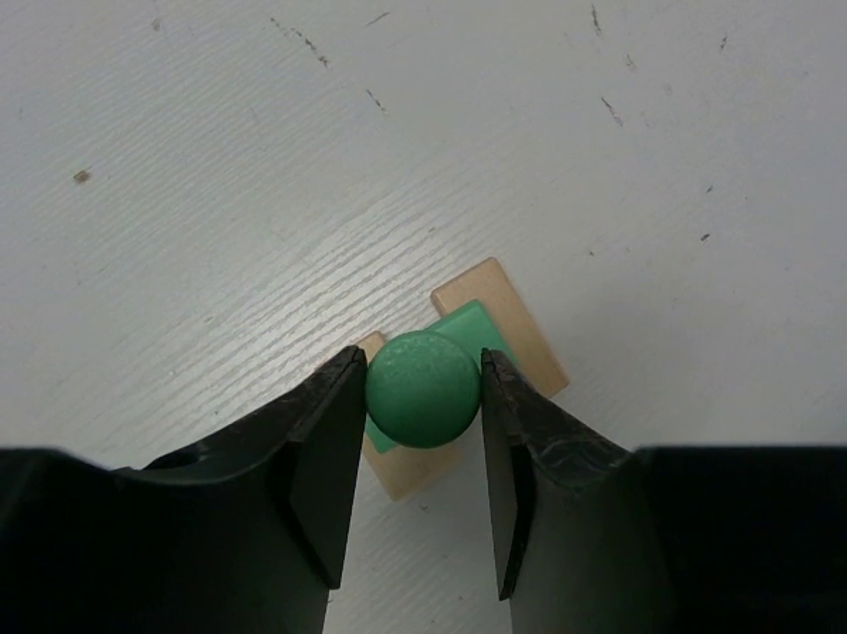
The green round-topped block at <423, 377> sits 0.013 metres from the gripper's fingertips.
